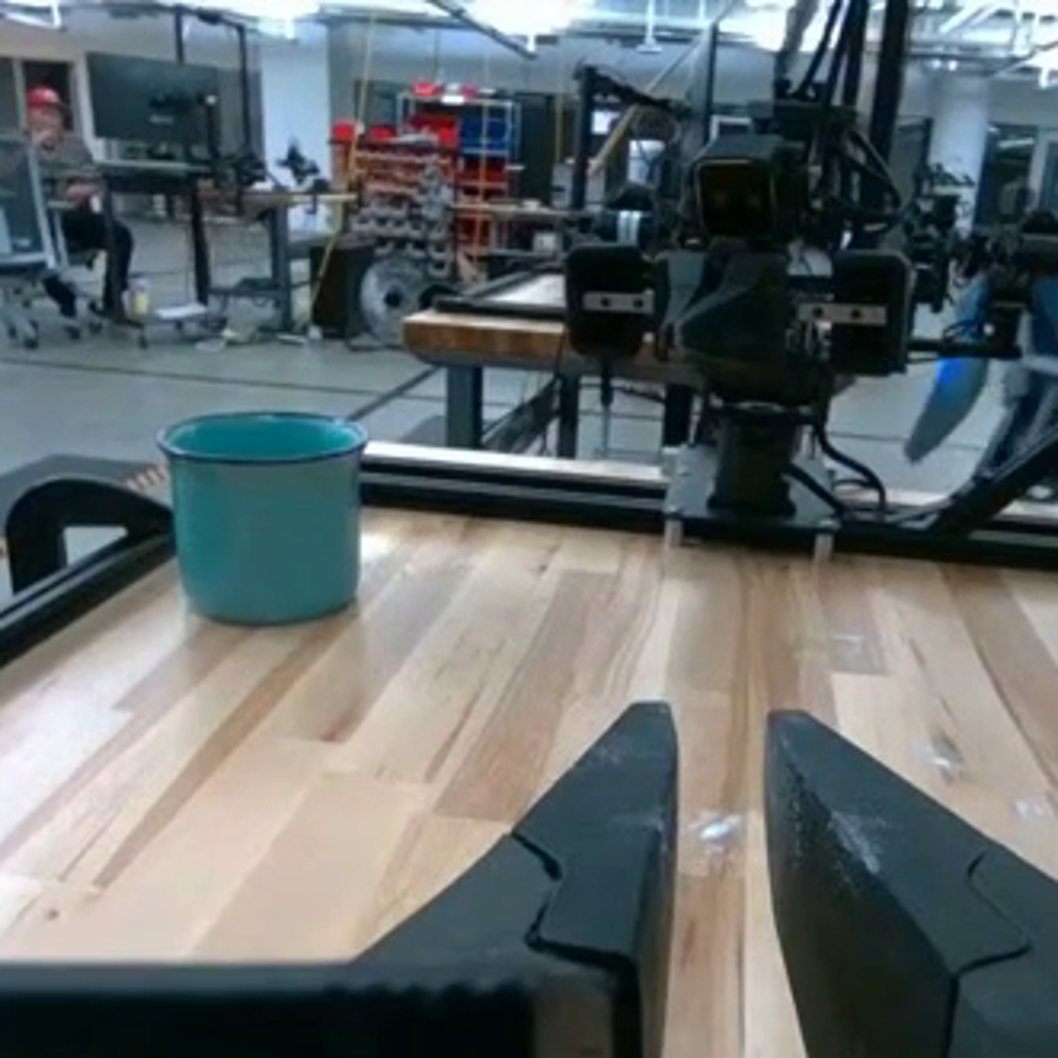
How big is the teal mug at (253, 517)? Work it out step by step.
Real size: about 9.7 cm
Endpoints: (174, 517), (359, 517)
Size in the image = 359 - 174 = 185 px
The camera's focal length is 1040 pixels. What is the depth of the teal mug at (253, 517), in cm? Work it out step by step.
Depth = focal length * real size / size in the image = 1040 * 9.7 / 185 = 54.5 cm
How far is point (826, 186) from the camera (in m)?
0.614
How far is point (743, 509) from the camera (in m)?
0.753
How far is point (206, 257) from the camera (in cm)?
528.3
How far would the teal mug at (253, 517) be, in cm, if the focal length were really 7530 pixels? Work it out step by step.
Depth = focal length * real size / size in the image = 7530 * 9.7 / 185 = 394.8 cm
